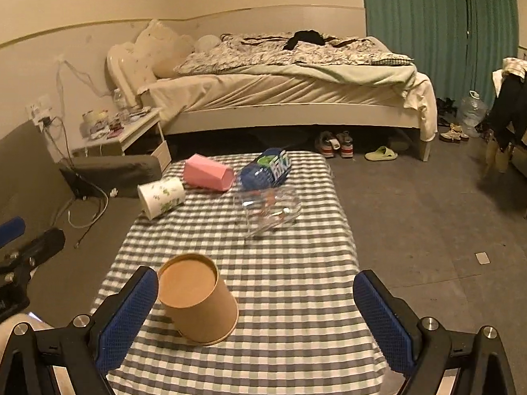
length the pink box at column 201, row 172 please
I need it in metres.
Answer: 0.105 m
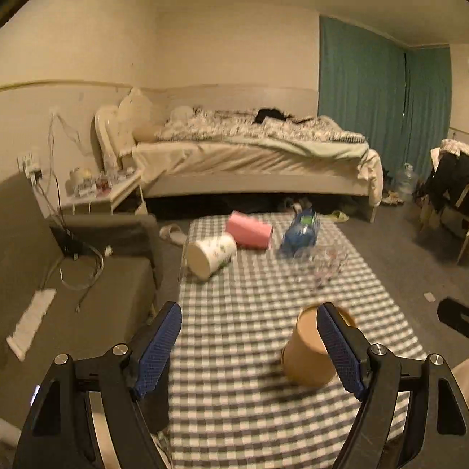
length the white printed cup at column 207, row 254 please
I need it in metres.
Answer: 0.102 m
